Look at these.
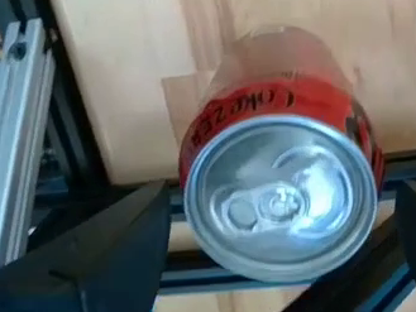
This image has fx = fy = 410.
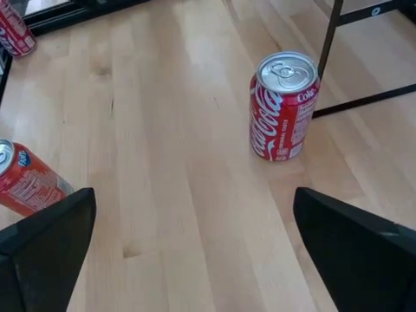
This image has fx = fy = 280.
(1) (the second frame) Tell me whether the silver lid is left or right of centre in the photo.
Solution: right
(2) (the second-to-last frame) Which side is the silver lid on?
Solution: right
